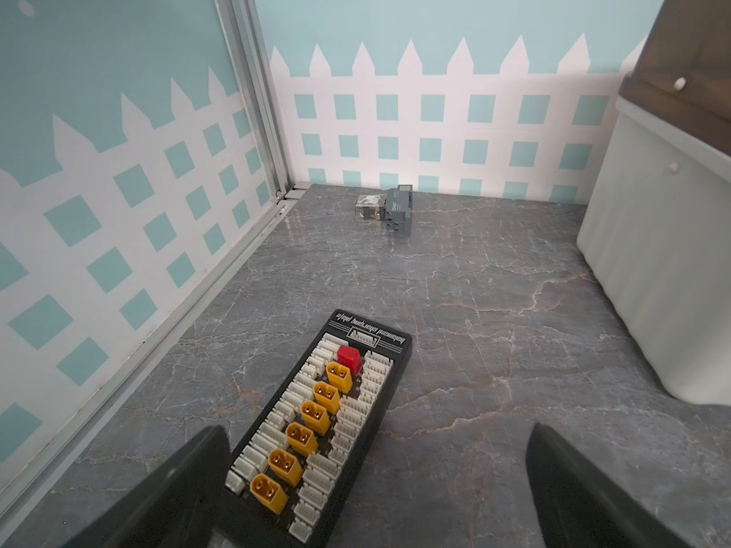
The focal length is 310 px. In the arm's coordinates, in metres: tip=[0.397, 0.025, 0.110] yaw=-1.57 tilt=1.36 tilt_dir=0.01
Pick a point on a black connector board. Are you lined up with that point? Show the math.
Black connector board: pixel (262, 531)
Where the gripper would land, going straight down: (382, 541)
Gap right in the picture ≈ -0.058 m
Gap up in the picture ≈ 0.001 m
Picture right, in the arm's axes = (cos(yaw), sin(yaw)) = (cos(-1.57), sin(-1.57)) = (0.001, -1.000)
Picture up, in the arm's axes = (-sin(yaw), cos(yaw)) = (1.000, 0.001)
Move = gap right · picture right + gap up · picture up = -0.058 · (0.001, -1.000) + 0.001 · (1.000, 0.001) = (0.001, 0.058) m
New position = tip + move = (0.397, 0.025) + (0.001, 0.058) = (0.398, 0.083) m
Length of the move = √(0.001² + 0.058²) = 0.058 m
Lined up (within 0.02 m)? 0.058 ≥ 0.02, so no
